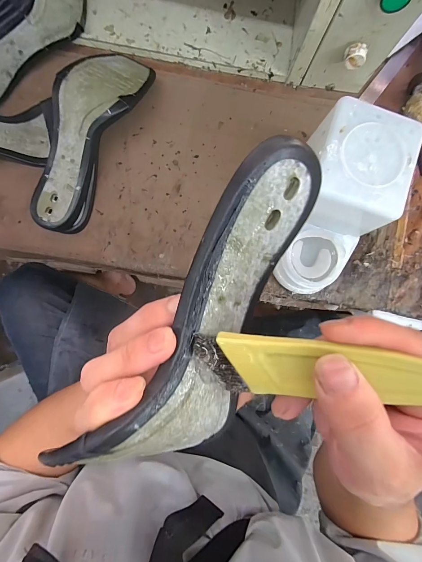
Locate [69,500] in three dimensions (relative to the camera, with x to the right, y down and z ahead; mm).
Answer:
(-122, 190, 244)

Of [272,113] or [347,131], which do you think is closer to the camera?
[347,131]

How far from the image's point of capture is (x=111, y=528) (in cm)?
22.2

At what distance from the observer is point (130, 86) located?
0.336 metres

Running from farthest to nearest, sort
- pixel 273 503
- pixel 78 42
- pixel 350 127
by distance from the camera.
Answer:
1. pixel 78 42
2. pixel 273 503
3. pixel 350 127

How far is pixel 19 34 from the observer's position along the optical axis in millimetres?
346

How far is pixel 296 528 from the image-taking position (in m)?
0.255

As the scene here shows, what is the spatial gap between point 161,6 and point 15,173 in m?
0.307

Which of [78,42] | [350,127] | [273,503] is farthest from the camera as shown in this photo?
[78,42]

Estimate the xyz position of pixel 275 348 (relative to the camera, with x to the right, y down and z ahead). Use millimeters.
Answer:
(31, 33, 138)

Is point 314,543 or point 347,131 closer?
point 314,543

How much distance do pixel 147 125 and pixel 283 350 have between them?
1.238 ft

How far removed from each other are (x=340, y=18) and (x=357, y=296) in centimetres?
32.7

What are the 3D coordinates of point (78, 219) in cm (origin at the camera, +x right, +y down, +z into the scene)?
(-17.4, -8.1, 37.2)

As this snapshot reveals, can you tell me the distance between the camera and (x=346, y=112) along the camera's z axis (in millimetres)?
289

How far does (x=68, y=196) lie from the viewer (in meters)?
0.354

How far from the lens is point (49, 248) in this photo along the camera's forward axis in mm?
379

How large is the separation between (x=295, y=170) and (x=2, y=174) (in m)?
0.403

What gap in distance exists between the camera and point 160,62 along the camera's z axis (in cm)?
39.8

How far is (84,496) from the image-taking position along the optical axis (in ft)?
0.816

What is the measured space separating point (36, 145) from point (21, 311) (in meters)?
0.254

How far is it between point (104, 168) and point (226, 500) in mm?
423

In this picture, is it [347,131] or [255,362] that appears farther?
[347,131]
